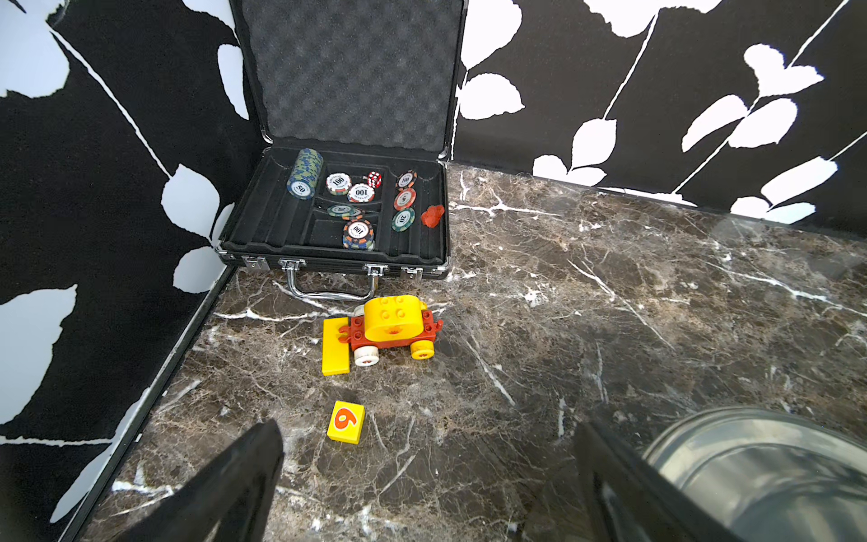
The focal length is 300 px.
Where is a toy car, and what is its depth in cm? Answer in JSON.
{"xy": [389, 322], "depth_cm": 30.9}
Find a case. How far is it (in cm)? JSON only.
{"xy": [350, 66], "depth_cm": 43.1}
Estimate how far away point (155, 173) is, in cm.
32.0
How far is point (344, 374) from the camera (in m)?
0.34
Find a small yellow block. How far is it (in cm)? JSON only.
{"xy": [347, 416], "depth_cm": 29.1}
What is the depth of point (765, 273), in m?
0.49
